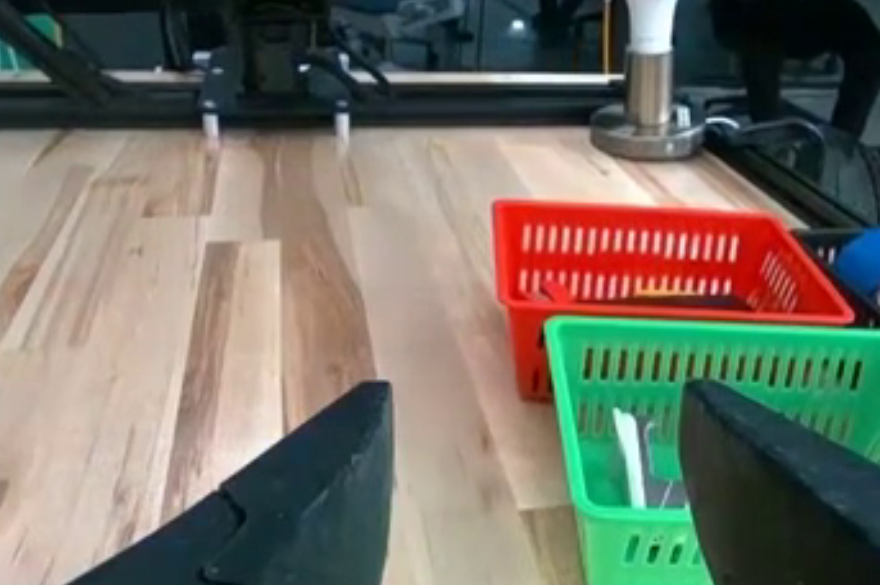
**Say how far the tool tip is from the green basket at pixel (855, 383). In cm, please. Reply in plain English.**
The Euclidean distance from the gripper fingertips to the green basket is 28.2 centimeters.

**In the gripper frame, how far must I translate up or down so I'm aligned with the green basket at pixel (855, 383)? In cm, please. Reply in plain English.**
The TCP, moving up or down in the tool frame to center on the green basket at pixel (855, 383), needs to go 11.0 centimeters down.

